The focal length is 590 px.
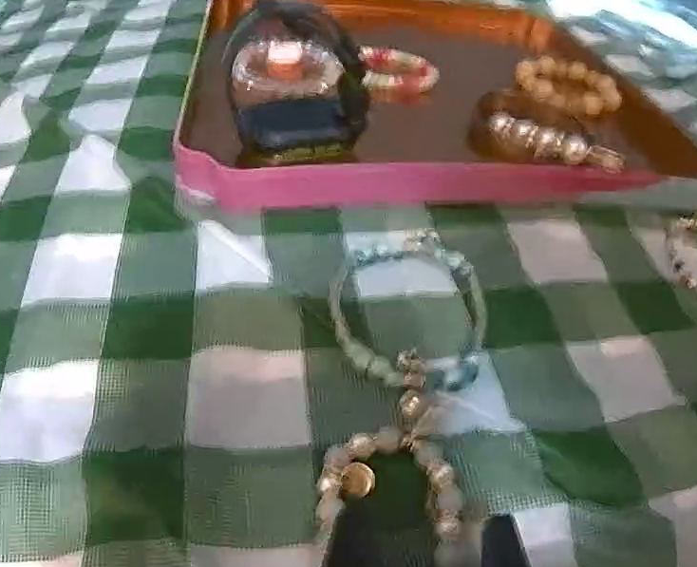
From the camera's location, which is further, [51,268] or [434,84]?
[434,84]

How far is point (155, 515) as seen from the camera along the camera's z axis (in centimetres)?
12.4

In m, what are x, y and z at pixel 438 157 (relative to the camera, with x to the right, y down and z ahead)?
(0.038, -0.057, 0.254)

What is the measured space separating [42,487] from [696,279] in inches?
9.34

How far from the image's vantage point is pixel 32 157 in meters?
0.232

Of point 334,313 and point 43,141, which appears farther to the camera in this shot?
point 43,141

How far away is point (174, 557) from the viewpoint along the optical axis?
0.117m

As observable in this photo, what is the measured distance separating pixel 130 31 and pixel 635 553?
0.395 m

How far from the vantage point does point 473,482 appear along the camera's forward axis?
136 mm

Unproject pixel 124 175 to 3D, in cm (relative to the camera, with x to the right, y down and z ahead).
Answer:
(-8.8, -4.5, 21.7)

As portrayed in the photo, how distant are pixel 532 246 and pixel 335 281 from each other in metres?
0.076

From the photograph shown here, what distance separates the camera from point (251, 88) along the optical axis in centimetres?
28.7

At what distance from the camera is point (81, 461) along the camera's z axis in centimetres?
13.3

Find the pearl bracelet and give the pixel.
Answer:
(448, 495)

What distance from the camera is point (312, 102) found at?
0.245 meters

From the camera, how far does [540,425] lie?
150 millimetres

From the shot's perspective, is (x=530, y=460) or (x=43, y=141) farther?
(x=43, y=141)

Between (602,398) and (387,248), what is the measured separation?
8.6cm
